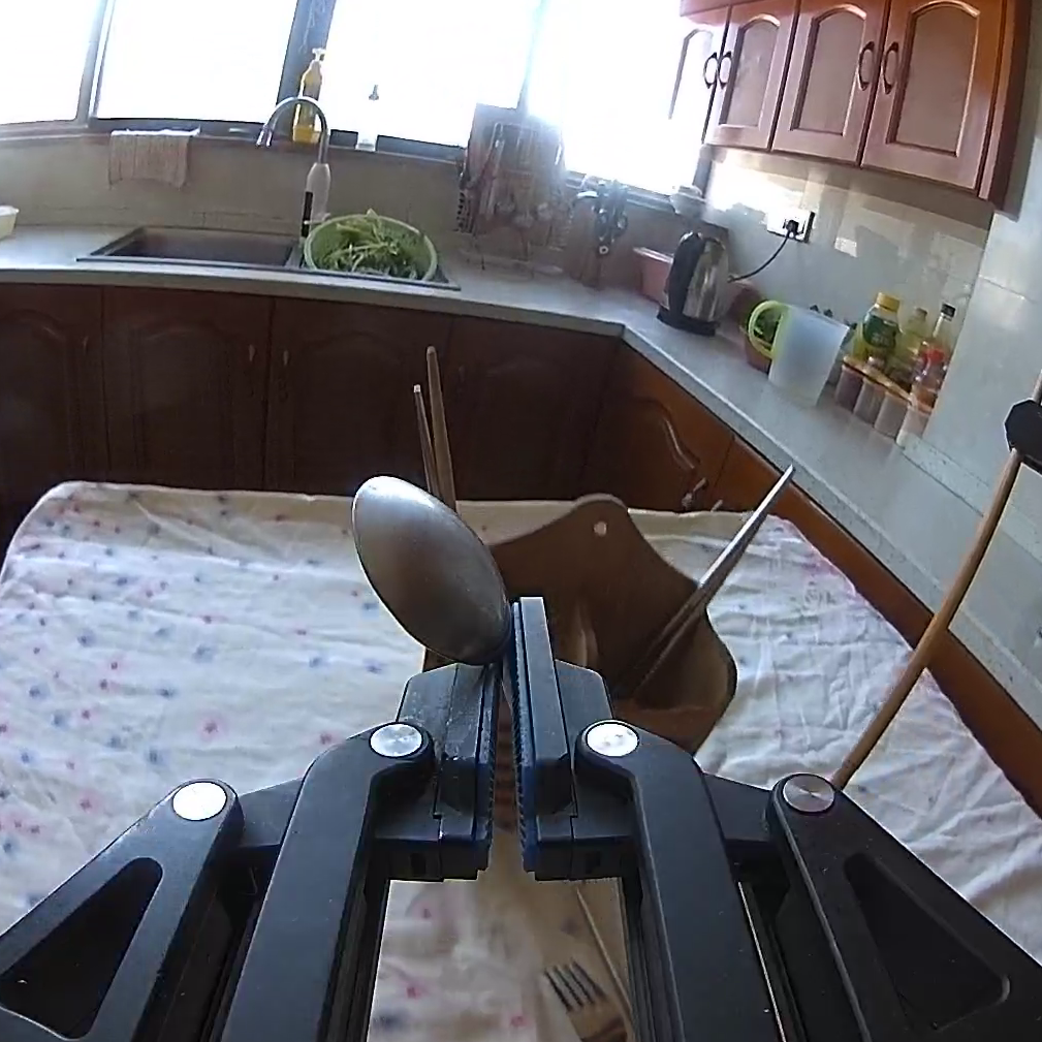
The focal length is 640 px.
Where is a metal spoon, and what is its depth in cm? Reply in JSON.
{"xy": [433, 571], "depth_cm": 9.6}
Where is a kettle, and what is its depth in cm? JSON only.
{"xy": [696, 278], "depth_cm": 136.4}
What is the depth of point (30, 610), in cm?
36.3
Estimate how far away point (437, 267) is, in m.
1.406
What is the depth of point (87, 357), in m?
1.080
